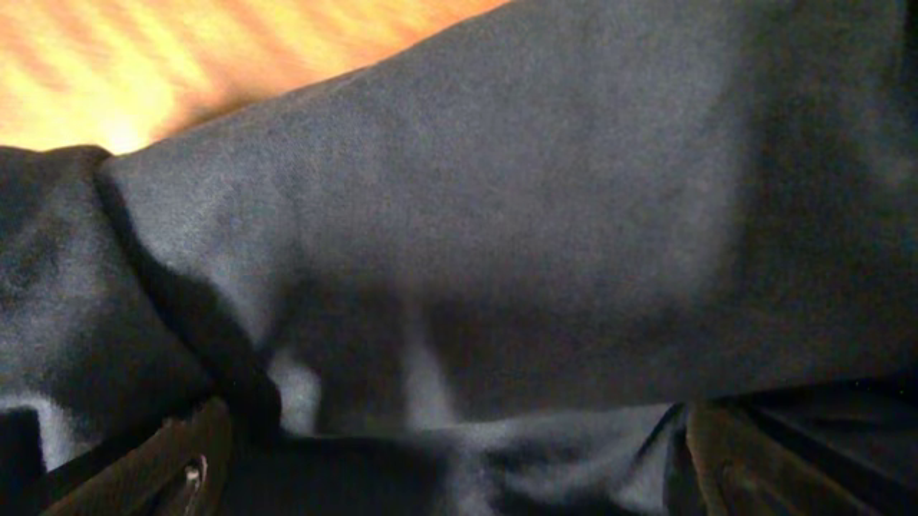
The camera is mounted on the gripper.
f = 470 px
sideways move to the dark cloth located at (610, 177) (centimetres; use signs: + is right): +3
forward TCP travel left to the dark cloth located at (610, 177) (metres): 0.01
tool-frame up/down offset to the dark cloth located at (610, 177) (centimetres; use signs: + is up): +5
